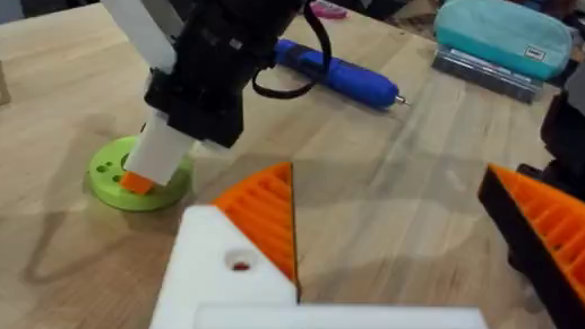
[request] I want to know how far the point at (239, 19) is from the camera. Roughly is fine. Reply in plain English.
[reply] The distance between the camera and the point at (239, 19) comes out to 244 millimeters.
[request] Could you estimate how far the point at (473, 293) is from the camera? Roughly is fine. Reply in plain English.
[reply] In this image, the depth of the point at (473, 293) is roughly 368 millimeters.
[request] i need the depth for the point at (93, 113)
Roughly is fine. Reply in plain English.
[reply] The range from the camera to the point at (93, 113) is 456 millimeters.
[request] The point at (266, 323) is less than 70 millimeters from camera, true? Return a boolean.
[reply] False
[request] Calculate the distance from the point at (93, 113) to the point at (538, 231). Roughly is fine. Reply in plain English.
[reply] The point at (93, 113) and the point at (538, 231) are 446 millimeters apart.
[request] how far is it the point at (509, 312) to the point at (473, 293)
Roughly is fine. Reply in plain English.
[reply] A straight line from the point at (509, 312) to the point at (473, 293) would be 32 millimeters long.
